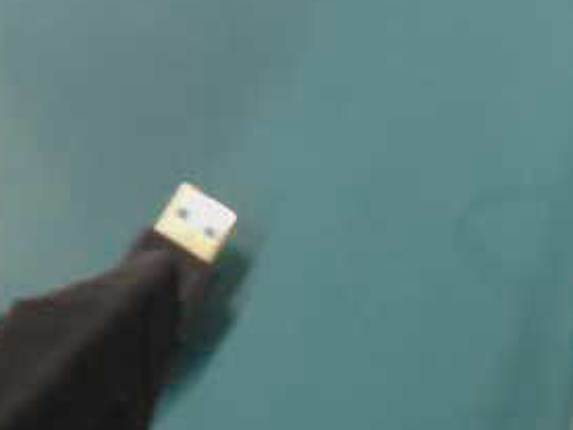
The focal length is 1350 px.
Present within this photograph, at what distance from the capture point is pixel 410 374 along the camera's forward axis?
0.810 feet

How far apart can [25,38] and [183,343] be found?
0.078 m

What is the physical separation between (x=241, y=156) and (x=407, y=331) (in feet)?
0.163

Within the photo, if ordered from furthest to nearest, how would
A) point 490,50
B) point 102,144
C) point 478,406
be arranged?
point 490,50
point 102,144
point 478,406

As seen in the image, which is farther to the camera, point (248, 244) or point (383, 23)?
point (383, 23)

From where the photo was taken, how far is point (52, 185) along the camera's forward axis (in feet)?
0.854

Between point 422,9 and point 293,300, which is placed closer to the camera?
point 293,300

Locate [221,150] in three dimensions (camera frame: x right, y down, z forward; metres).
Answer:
(-0.013, -0.013, 0.271)

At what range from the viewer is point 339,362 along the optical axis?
0.808 feet

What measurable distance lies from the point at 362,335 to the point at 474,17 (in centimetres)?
8.9

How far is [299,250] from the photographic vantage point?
0.260m

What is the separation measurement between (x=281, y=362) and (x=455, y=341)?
1.33 inches

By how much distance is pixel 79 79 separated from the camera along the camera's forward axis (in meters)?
0.276

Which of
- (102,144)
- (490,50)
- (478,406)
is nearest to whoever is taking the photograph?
(478,406)

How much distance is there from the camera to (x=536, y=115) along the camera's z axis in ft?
0.942

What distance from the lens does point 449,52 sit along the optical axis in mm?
294

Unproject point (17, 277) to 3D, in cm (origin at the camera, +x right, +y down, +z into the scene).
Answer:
(-4.9, 1.1, 24.8)

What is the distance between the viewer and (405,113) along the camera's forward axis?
0.283 meters

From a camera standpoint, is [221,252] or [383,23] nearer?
[221,252]

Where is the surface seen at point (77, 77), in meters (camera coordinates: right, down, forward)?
(-0.042, -0.028, 0.276)

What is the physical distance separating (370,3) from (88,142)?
74 mm

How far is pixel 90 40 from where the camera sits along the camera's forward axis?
28.2cm
